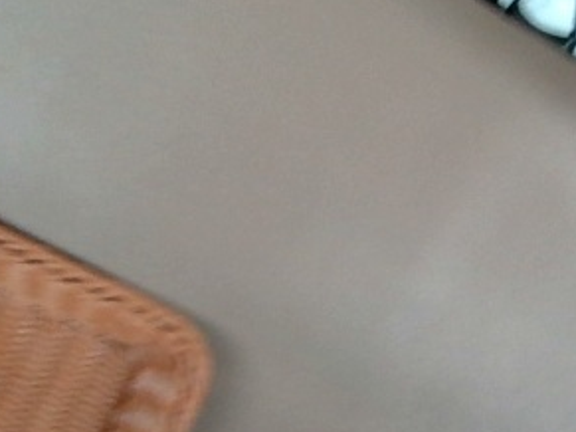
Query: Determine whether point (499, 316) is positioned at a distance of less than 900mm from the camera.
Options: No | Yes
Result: Yes
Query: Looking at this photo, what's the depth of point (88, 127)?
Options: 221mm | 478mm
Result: 478mm
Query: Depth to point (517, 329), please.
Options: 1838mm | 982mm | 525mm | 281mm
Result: 525mm
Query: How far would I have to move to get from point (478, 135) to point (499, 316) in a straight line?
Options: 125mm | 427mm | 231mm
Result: 125mm
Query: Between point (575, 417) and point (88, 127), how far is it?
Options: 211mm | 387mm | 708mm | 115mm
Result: 387mm
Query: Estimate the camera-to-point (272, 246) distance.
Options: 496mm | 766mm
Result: 496mm
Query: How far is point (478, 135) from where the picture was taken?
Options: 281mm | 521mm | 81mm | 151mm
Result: 521mm
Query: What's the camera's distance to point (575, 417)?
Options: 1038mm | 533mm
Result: 533mm
